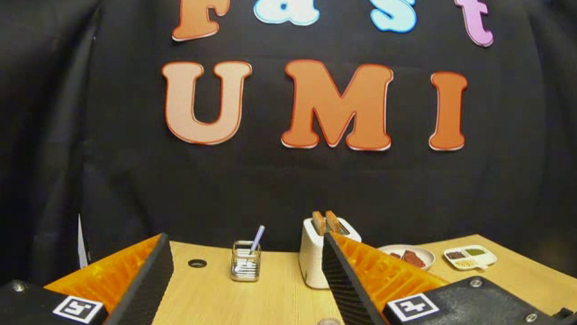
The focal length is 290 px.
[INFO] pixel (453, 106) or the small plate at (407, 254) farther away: pixel (453, 106)
